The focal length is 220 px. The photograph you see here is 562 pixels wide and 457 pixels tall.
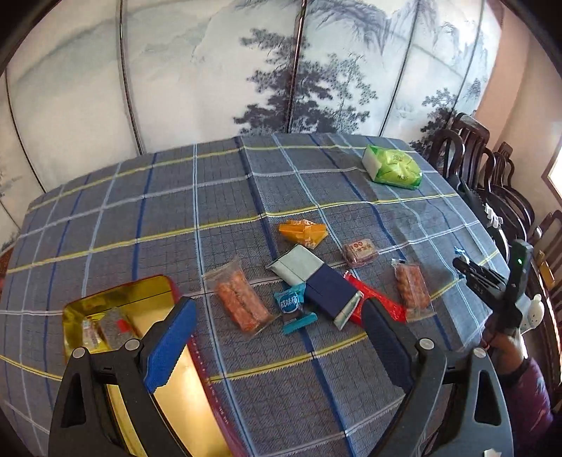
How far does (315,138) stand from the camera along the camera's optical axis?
527 mm

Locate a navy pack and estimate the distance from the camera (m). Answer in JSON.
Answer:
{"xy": [326, 291], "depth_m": 0.246}

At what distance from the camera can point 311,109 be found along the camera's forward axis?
2.017 ft

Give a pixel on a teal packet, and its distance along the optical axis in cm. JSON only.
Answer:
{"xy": [291, 306], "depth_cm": 23.0}

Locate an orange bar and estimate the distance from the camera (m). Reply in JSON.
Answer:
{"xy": [239, 302], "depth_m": 0.235}

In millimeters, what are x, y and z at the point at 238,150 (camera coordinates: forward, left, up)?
(452, 93, 198)

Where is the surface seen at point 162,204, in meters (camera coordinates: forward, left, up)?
(0.336, 0.204, 0.062)

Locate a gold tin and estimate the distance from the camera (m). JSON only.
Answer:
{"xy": [140, 302], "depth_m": 0.228}

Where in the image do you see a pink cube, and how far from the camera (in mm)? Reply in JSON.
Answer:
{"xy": [359, 251], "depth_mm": 286}

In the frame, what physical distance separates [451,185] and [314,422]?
111.3cm

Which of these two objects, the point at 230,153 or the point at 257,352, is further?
the point at 230,153

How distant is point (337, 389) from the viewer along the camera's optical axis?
0.638 ft

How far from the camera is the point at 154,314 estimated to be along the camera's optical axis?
0.736ft

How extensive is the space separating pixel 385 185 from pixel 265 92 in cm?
42.5

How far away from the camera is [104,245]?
27.1 centimetres

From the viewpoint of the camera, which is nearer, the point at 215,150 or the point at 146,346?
the point at 146,346

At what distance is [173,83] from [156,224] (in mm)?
420

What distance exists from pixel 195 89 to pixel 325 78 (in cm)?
39.4

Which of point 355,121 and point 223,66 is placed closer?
point 223,66

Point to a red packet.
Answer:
(389, 304)

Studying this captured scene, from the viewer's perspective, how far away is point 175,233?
0.990 ft

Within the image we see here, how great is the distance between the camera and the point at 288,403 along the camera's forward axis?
0.18 m

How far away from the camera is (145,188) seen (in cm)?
35.7
